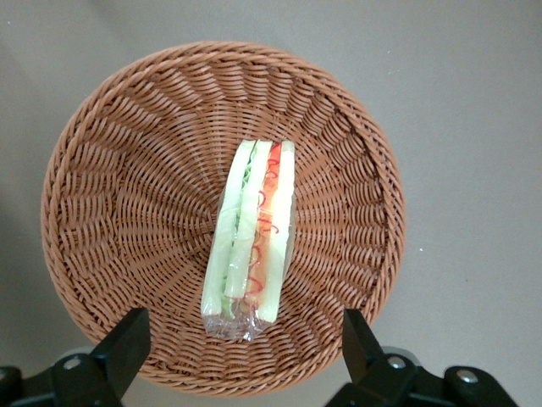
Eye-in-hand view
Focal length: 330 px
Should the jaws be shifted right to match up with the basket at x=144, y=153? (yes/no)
no

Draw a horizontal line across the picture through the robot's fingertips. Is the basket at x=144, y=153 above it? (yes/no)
yes

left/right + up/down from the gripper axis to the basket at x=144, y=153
103 mm to the left and 79 mm up

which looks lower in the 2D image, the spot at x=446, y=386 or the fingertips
the spot at x=446, y=386

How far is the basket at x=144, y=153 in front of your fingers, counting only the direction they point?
147 mm

